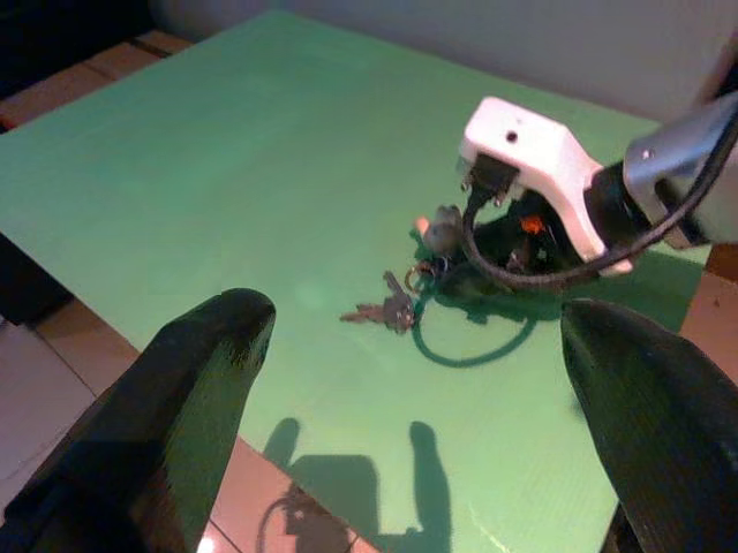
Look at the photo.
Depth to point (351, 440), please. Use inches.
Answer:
Roughly 9.8in.
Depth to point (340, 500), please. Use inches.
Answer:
Roughly 9.0in.
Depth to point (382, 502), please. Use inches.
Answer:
Roughly 9.0in.
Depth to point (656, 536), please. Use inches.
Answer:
Roughly 2.7in.
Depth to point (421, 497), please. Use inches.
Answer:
Roughly 9.0in.
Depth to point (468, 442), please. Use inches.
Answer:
Roughly 9.7in.
